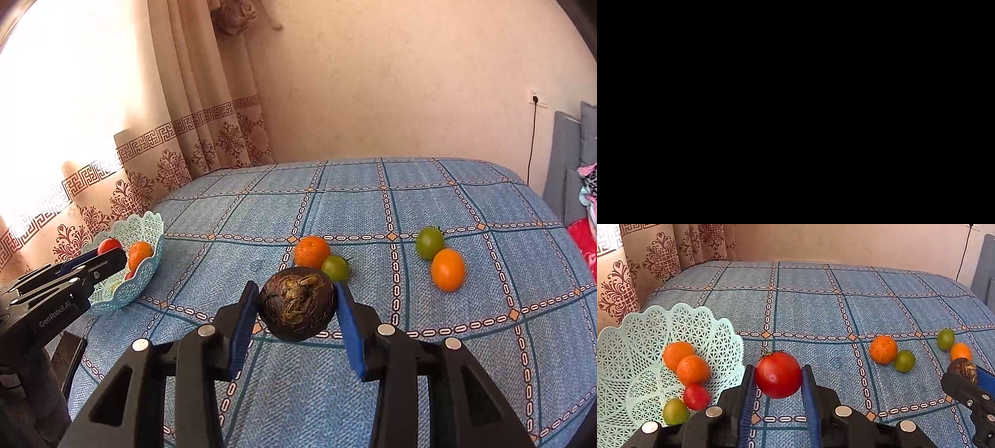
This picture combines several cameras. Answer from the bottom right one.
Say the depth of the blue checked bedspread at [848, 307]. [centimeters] approx. 36.3 centimeters
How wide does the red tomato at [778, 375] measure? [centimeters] approx. 2.6 centimeters
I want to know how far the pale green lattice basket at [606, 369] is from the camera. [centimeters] approx. 20.6 centimeters
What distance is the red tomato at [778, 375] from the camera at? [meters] approx. 0.111 meters
